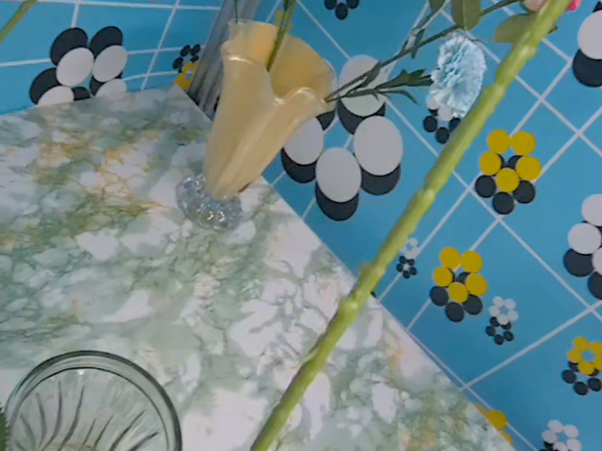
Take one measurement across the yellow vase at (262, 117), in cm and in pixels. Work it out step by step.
Real span: about 23.9 cm
Edge pixels: (231, 224), (287, 37)
Span in pixels = sqrt((287 - 231)^2 + (224 - 37)^2) = 195 px
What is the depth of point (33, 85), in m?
0.81
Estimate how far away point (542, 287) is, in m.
0.80
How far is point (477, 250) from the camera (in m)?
0.84
